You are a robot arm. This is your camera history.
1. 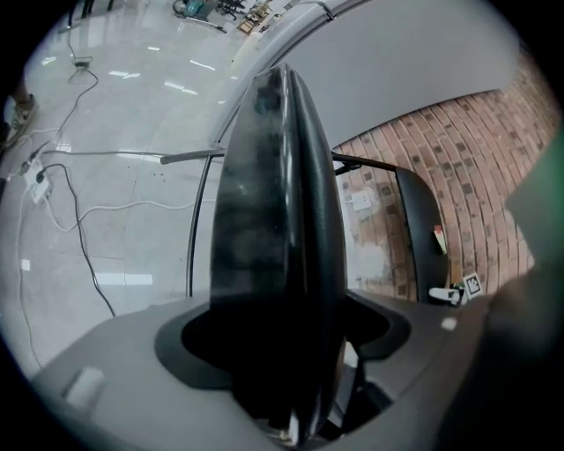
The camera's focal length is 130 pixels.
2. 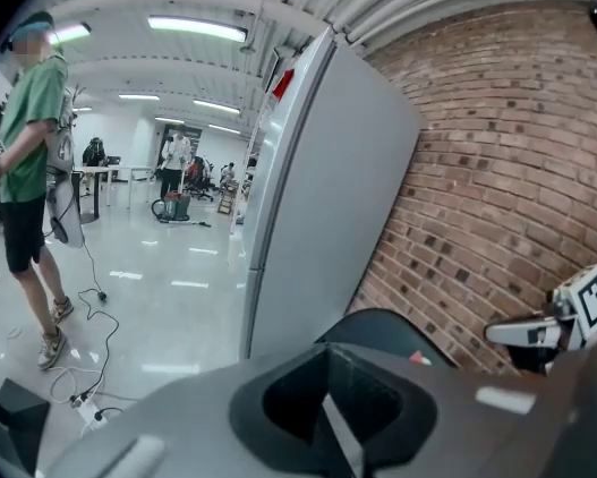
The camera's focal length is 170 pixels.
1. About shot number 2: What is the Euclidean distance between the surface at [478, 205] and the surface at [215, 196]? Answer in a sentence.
I'd say 401.4 cm.
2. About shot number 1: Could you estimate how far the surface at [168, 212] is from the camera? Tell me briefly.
Around 39.3 cm.
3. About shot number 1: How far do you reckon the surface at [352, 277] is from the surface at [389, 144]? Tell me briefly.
Around 66.5 cm, point to point.
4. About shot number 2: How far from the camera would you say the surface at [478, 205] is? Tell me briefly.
Maybe 39.9 cm.
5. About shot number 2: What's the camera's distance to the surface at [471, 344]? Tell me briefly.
About 32.2 cm from the camera.
